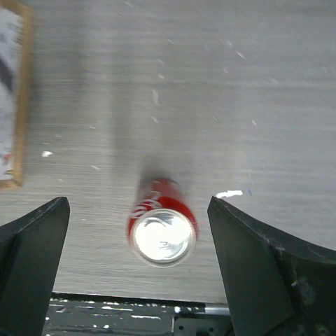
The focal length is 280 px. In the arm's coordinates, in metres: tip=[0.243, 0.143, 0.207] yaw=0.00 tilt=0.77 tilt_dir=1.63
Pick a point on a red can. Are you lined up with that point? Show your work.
Red can: at (161, 231)
Going straight down, the gripper lands at: (149, 168)
Offset right in the picture ≈ 0.014 m
Offset up in the picture ≈ -0.042 m
Picture right, in the arm's axes = (cos(yaw), sin(yaw)) = (cos(0.00), sin(0.00)) = (1.000, 0.000)
Picture up, in the arm's axes = (-sin(yaw), cos(yaw)) = (0.000, 1.000)
Move = offset right × picture right + offset up × picture up = 0.014 × (1.000, 0.000) + (-0.042) × (0.000, 1.000) = (0.014, -0.042) m
New position = tip + move = (0.243, 0.143) + (0.014, -0.042) = (0.257, 0.101) m
Length of the move = √(0.014² + (-0.042)²) = 0.044 m
Lined up (within 0.02 m)? 0.044 ≥ 0.02, so no
